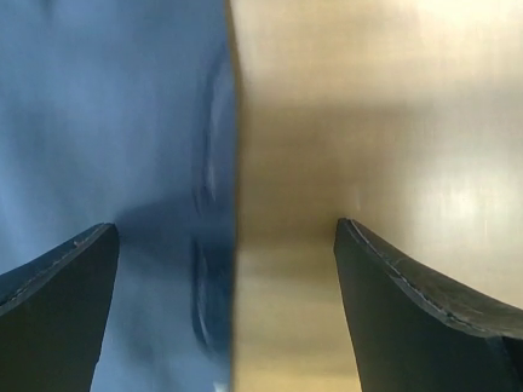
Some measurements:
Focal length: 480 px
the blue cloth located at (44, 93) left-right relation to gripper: Left.
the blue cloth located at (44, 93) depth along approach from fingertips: 3.0 cm.
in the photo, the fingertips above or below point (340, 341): Above.
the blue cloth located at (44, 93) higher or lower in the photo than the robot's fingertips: Higher.
